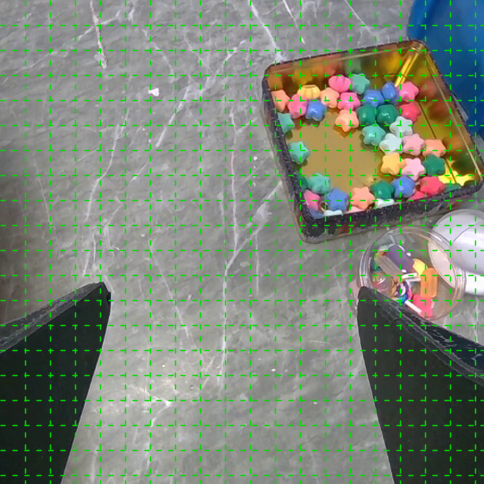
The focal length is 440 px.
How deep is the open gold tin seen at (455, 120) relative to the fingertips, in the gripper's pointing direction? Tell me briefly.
27.5cm more.
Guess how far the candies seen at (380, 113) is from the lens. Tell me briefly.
45.1cm, roughly.
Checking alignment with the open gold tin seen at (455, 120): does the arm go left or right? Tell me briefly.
Hmm, right.
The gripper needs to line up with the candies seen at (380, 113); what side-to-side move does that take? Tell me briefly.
Maybe 14.0cm to the right.
